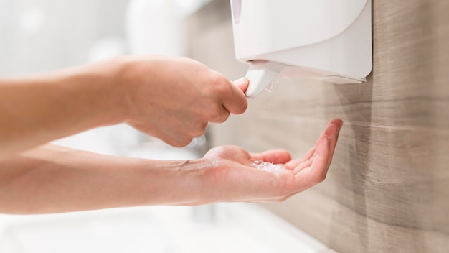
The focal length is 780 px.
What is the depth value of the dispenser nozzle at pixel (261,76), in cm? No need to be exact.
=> Roughly 77 cm from the viewpoint.
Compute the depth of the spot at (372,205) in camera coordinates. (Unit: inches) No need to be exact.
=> I'd estimate 32 in.
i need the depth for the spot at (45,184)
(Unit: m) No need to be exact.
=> Its depth is about 0.80 m.
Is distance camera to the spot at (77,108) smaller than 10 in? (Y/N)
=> N
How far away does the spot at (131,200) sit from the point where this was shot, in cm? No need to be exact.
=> It's roughly 81 cm from the lens.
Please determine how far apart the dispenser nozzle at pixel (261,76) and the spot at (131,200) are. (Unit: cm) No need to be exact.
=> ~19 cm
